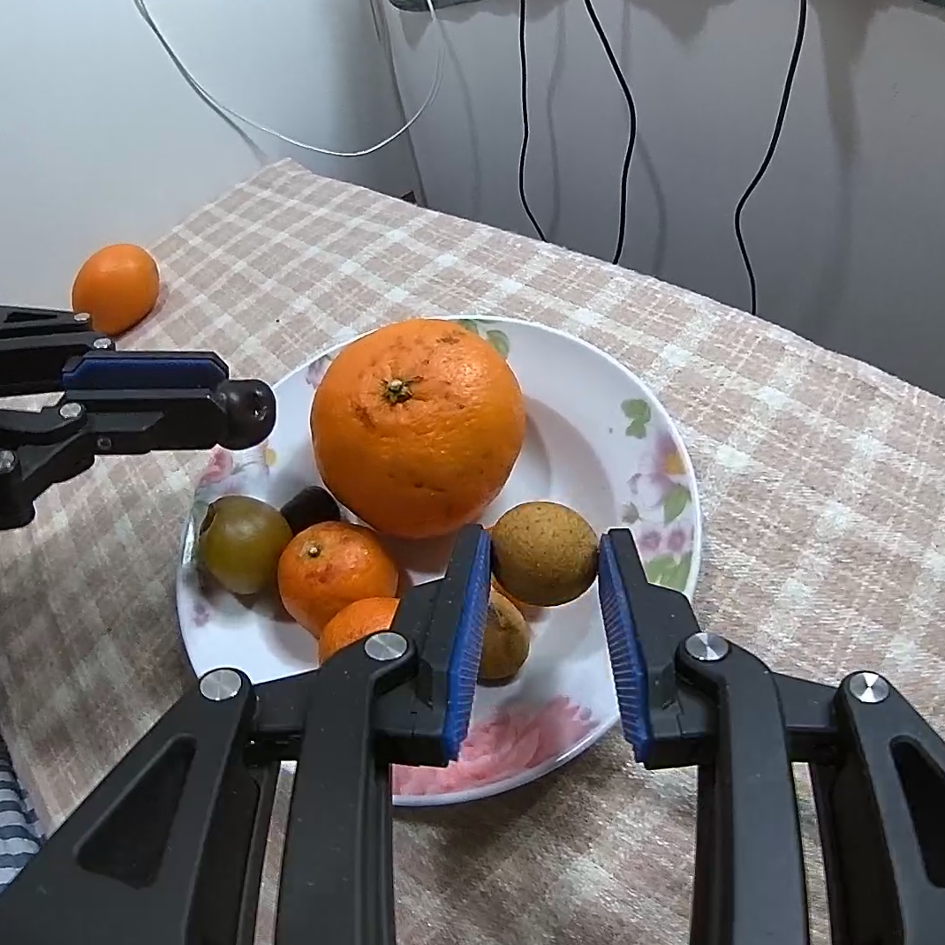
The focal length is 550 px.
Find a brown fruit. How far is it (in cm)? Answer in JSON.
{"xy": [544, 552], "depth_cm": 11.7}
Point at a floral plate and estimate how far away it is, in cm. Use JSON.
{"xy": [648, 413], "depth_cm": 17.9}
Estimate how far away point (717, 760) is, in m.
0.057
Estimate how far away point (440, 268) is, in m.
0.301
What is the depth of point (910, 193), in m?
0.289
